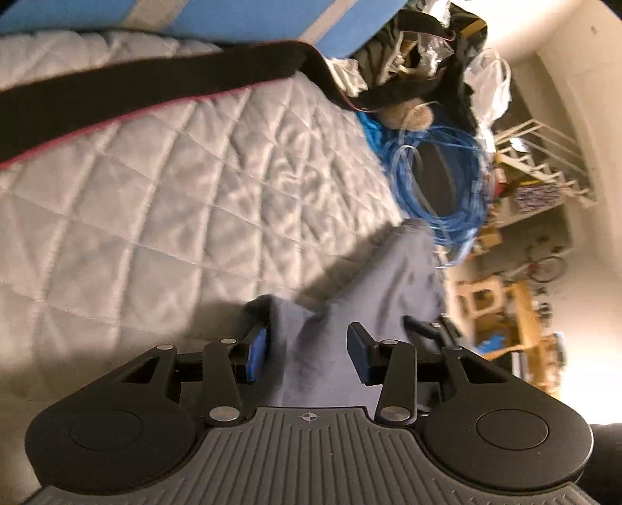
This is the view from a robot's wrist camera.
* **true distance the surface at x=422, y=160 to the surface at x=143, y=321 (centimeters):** 58.5
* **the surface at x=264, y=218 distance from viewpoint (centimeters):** 21.6
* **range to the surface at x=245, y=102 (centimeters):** 22.7
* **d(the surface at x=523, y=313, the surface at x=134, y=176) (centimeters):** 193.8
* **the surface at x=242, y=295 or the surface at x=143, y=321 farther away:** surface at x=242, y=295
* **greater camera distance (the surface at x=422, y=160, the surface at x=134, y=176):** surface at x=422, y=160
